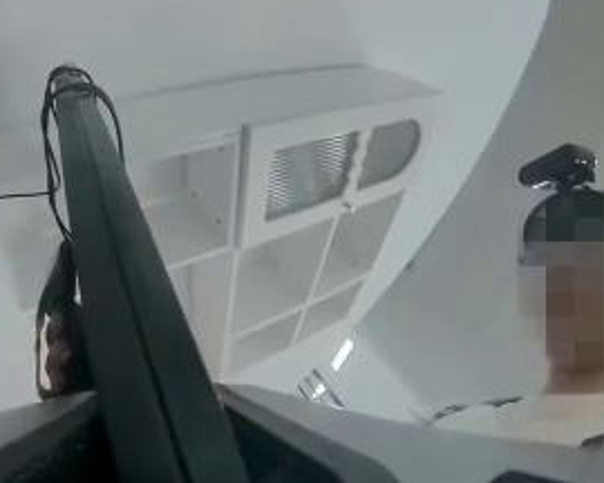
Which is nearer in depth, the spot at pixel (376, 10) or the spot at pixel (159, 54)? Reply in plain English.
Looks like the spot at pixel (159, 54).
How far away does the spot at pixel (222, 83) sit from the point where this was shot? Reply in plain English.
That's 71.2 cm.
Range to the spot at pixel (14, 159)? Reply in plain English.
Estimated at 38.5 cm.
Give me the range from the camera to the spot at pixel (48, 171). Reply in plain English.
The camera is 38.1 cm from the spot at pixel (48, 171).
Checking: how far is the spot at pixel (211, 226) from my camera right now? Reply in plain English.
Depth: 75.8 cm.
